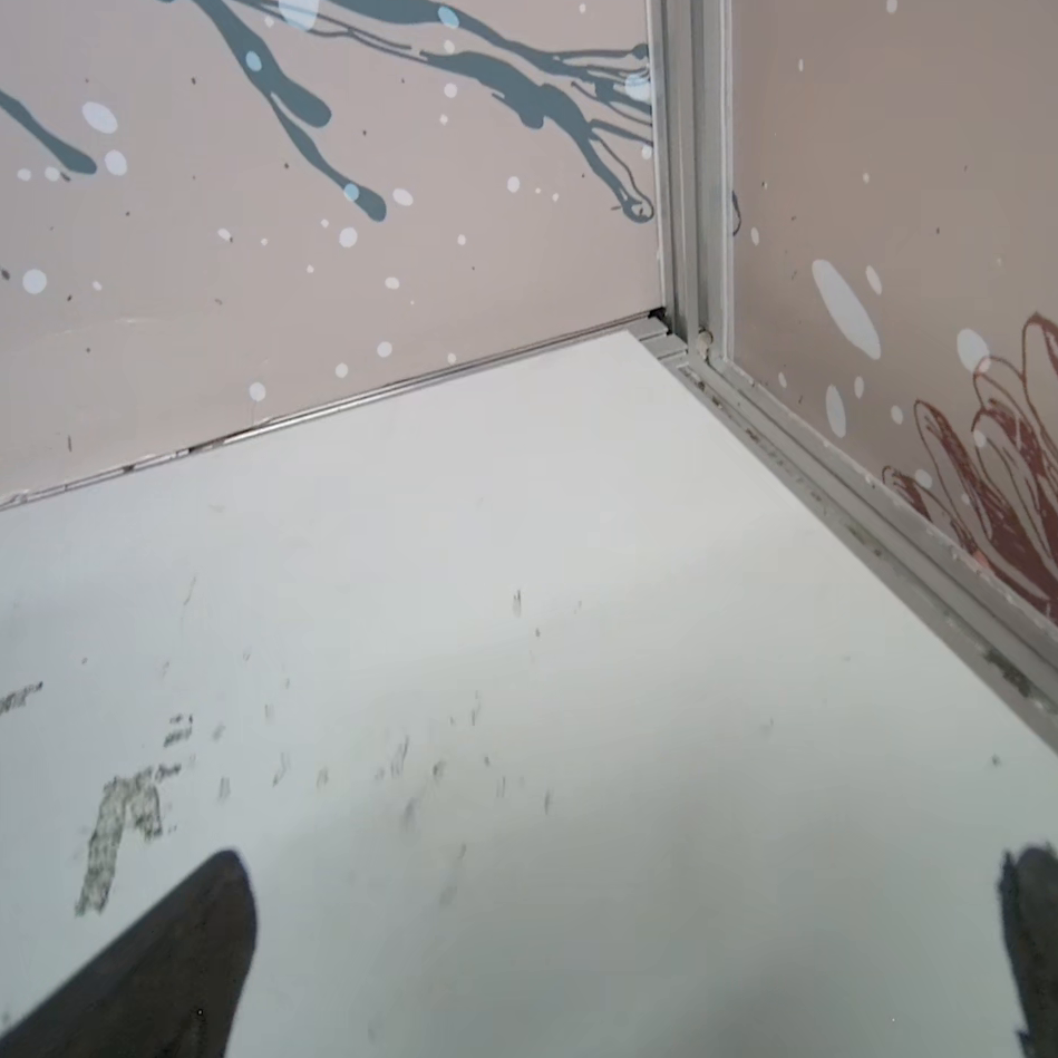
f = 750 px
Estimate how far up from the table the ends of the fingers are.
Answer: 12.5 cm
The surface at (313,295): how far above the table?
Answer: 4.9 cm
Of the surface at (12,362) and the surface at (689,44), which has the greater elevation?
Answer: The surface at (689,44)
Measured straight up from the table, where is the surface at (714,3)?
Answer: 17.0 cm
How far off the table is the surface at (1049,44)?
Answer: 17.1 cm
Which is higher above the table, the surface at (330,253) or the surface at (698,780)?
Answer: The surface at (330,253)
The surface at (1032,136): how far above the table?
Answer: 14.2 cm
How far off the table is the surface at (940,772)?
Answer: 0.0 cm
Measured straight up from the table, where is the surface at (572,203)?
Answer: 6.8 cm
